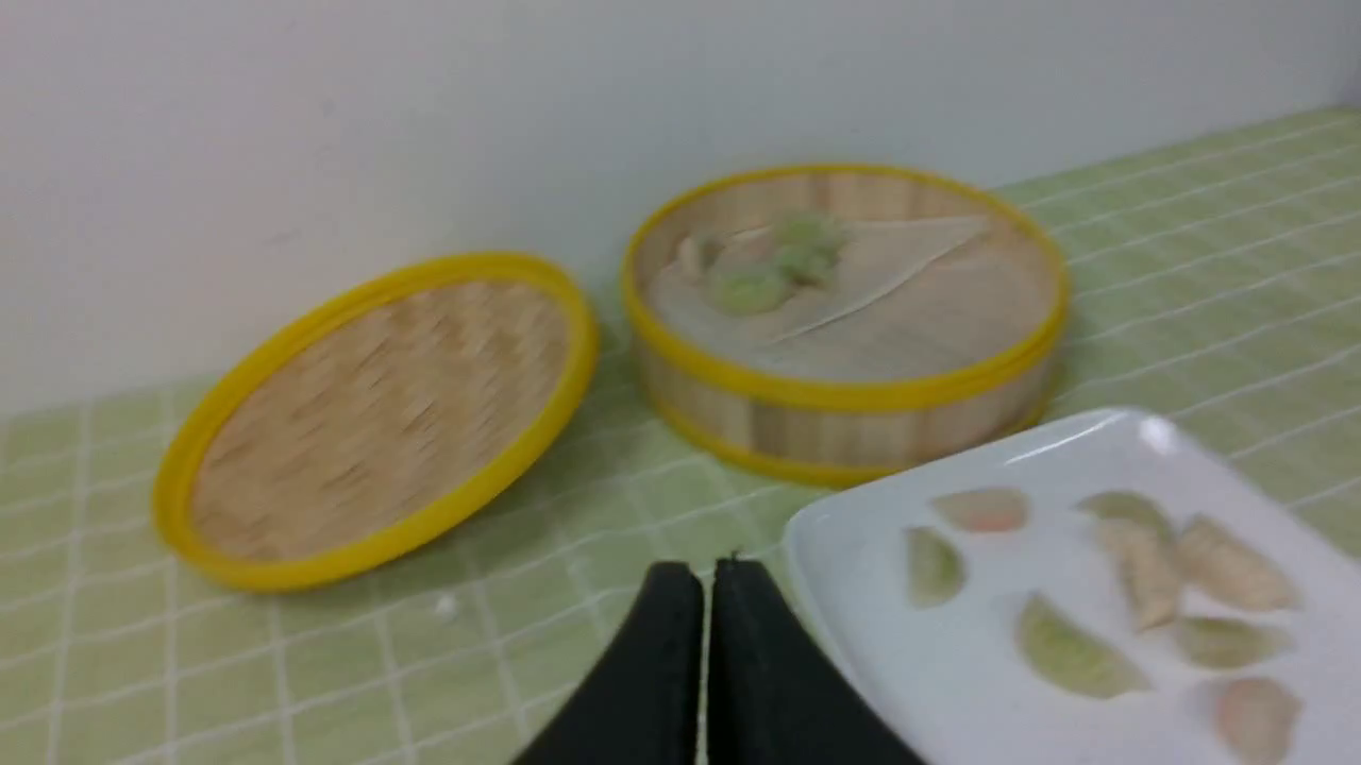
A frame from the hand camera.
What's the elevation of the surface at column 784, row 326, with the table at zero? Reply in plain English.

Its height is 26 millimeters.

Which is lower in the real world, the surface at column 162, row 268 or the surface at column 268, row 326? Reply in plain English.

It's the surface at column 268, row 326.

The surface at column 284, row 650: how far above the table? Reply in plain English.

It's 0 millimeters up.

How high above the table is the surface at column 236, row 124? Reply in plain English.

Its height is 157 millimeters.

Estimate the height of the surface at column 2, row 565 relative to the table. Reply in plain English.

Its height is 0 millimeters.

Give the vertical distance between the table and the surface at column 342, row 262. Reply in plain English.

Its height is 57 millimeters.

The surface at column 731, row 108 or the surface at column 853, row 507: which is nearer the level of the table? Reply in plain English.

It's the surface at column 853, row 507.

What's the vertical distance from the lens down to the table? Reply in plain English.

The camera is at 366 millimeters.

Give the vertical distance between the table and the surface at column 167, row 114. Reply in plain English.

It's 170 millimeters up.

